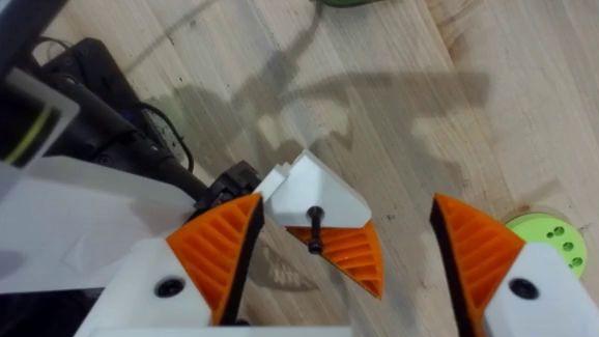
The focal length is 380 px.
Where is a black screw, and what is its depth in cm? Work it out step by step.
Pixel: (314, 224)
Opposite edges: (315, 205), (315, 253)
Size in pixels = 253 - 205 = 48 px
Real size: about 2.6 cm
Distance from the camera = focal length * real size / size in pixels = 380 * 2.6 / 48 = 20.6 cm
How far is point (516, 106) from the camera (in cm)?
35.4
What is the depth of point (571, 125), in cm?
35.5
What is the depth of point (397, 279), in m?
0.40
